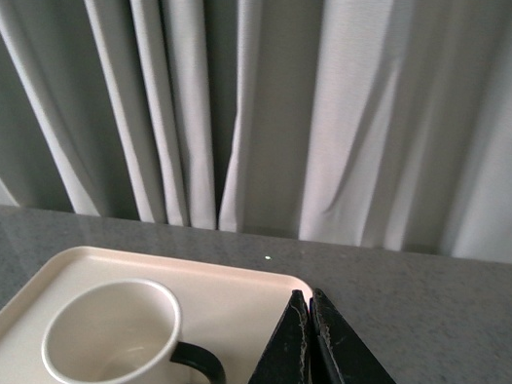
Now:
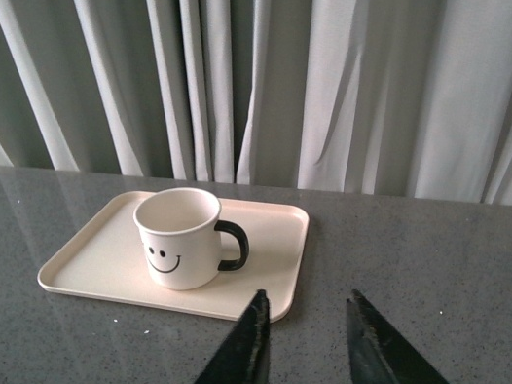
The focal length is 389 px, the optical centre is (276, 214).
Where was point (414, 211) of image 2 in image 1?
[456, 281]
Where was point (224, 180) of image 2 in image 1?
[203, 226]
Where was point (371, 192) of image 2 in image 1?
[397, 248]
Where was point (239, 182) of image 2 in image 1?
[223, 229]
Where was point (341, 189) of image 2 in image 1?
[357, 243]
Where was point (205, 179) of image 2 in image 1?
[179, 223]
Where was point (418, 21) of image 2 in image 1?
[484, 24]
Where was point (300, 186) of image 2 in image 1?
[302, 237]
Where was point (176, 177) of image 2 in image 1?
[142, 219]
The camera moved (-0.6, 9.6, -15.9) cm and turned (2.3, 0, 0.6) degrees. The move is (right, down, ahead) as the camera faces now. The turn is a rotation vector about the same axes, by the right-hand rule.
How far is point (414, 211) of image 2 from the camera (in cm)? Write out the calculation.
Match in image 1: (456, 281)
Lens distortion: small
With the camera's turn undone = (456, 281) rotated by (-2.3, 0, -0.6) degrees = (458, 295)
Disparity in y = 295 − 211 = 84 px
Pixels from centre = 295 − 214 = 81 px
Depth = (focal length × move down − pixels from centre × move ahead) ÷ disparity = (389 × 9.6 − 81 × (-15.9)) ÷ 84 = (3734.4 − (-1287.9)) ÷ 84 = 5022.3 ÷ 84 = 59.8 cm
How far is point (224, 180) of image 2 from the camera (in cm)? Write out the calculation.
Match in image 1: (203, 226)
Lens distortion: small
With the camera's turn undone = (203, 226) rotated by (-2.3, 0, -0.6) degrees = (203, 242)
Disparity in y = 242 − 180 = 62 px
Pixels from centre = 242 − 214 = 28 px
Depth = (focal length × move down − pixels from centre × move ahead) ÷ disparity = (389 × 9.6 − 28 × (-15.9)) ÷ 62 = (3734.4 − (-445.2)) ÷ 62 = 4179.6 ÷ 62 = 67.4 cm
